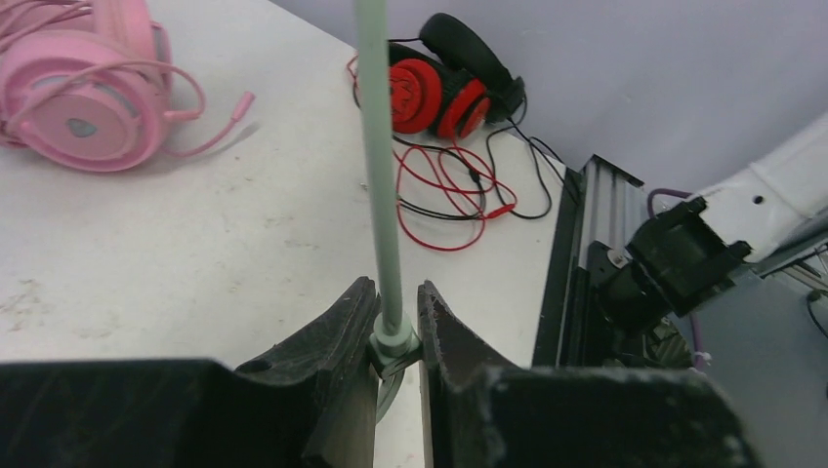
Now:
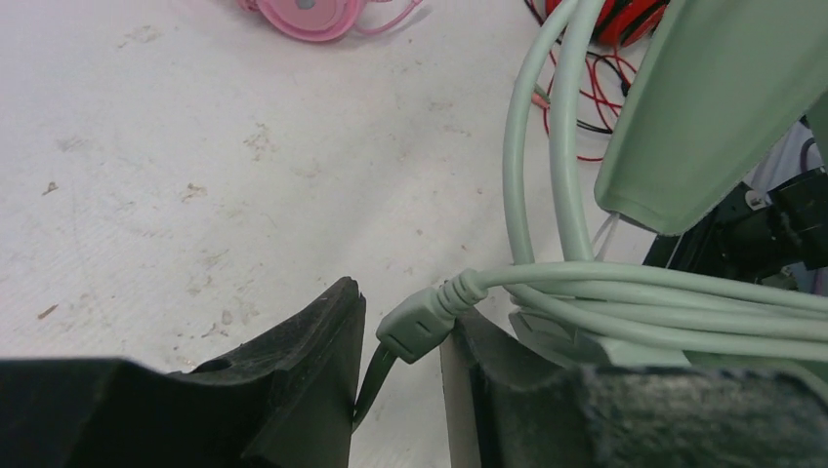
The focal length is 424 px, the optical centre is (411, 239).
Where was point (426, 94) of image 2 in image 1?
[260, 210]
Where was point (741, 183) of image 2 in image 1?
[600, 244]
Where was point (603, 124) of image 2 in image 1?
[459, 211]
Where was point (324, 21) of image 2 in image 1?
[116, 148]
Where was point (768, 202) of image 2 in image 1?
[629, 257]
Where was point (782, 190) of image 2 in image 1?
[633, 242]
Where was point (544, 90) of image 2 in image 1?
[394, 188]
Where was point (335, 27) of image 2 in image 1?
[133, 153]
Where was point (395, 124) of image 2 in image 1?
[224, 249]
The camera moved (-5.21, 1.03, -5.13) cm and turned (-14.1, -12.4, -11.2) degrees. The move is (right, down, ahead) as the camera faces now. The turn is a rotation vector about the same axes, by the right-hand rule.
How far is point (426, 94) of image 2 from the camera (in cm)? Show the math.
Match in image 1: (260, 210)
Lens distortion: small
Corrected for the turn = (260, 210) rotated by (14.1, 12.4, 11.2) degrees = (371, 85)
Parallax in x = 371 - 426 = -55 px
Pixels from centre = 371 - 411 = -40 px
Depth = (focal length * move right - pixels from centre * move ahead) / parallax = (424 * (-5.21) - (-40) * (-5.13)) / (-55) = (-2209.04 - 205.2) / (-55) = -2414.24 / (-55) = 43.9 cm
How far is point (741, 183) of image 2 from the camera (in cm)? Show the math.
Match in image 1: (600, 244)
Lens distortion: small
Corrected for the turn = (600, 244) rotated by (14.1, 12.4, 11.2) degrees = (734, 185)
Parallax in x = 734 - 741 = -7 px, too small to triangulate
Depth: about 51.0 cm
